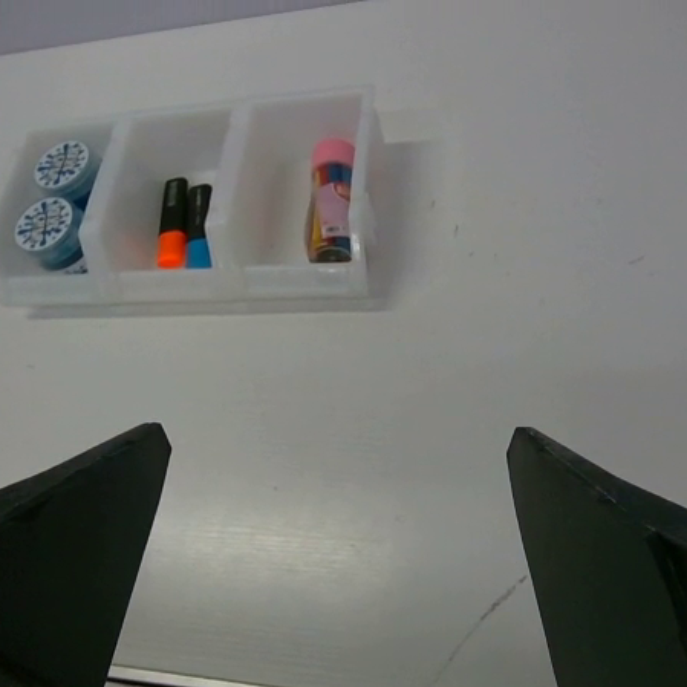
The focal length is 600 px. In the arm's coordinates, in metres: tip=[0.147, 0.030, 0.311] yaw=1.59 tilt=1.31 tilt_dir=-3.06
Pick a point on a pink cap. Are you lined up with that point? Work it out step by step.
Pink cap: pixel (332, 149)
Where the gripper would land, going straight down: (453, 568)
Offset right in the picture: about -0.081 m
Offset up in the picture: about 0.350 m
Picture right, in the arm's axes = (cos(yaw), sin(yaw)) = (cos(1.59), sin(1.59)) = (-0.019, 1.000)
Picture up, in the arm's axes = (-sin(yaw), cos(yaw)) = (-1.000, -0.019)
Move = offset right * picture right + offset up * picture up = -0.081 * (-0.019, 1.000) + 0.350 * (-1.000, -0.019) = (-0.348, -0.088) m
New position = tip + move = (0.147, 0.030) + (-0.348, -0.088) = (-0.201, -0.058) m
Length of the move = sqrt((-0.348)^2 + (-0.088)^2) = 0.359 m
Lined up (within 0.02 m)? 0.359 >= 0.02, so no
